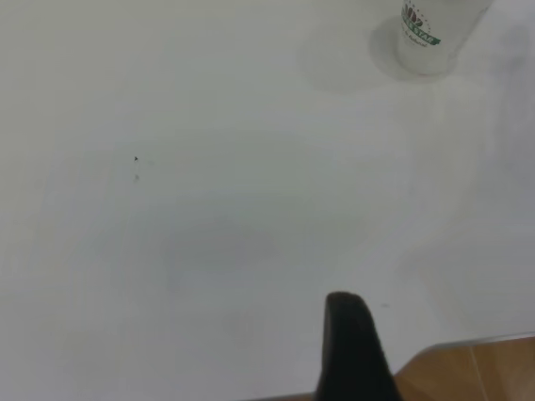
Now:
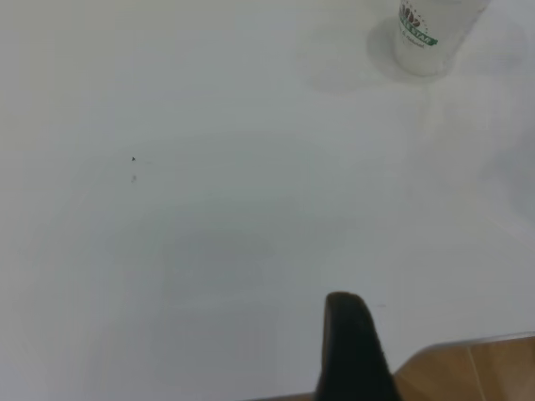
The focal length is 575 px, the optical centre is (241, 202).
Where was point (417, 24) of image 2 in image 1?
[420, 23]
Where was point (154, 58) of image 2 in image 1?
[156, 58]
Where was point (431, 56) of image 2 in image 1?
[434, 55]
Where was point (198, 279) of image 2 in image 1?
[199, 278]
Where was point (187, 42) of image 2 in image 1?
[190, 42]
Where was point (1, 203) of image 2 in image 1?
[3, 202]
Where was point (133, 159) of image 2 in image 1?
[135, 159]
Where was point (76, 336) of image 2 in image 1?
[77, 335]
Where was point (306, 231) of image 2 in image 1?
[308, 231]
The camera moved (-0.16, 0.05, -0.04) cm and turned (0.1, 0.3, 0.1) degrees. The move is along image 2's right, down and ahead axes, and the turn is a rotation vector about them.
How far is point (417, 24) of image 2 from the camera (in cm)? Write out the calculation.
In image 1: (420, 23)
Lens distortion: small
Without the rotation = (420, 23) rotated by (-0.1, -0.3, -0.1) degrees = (416, 24)
Disparity in x = 416 − 417 = -1 px, too small to triangulate
Estimated depth ≈ 51.9 cm
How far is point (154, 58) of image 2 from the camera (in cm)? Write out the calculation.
In image 1: (156, 58)
Lens distortion: small
Without the rotation = (156, 58) rotated by (-0.1, -0.3, -0.1) degrees = (153, 59)
Disparity in x = 153 − 154 = -1 px, too small to triangulate
Estimated depth ≈ 59.7 cm
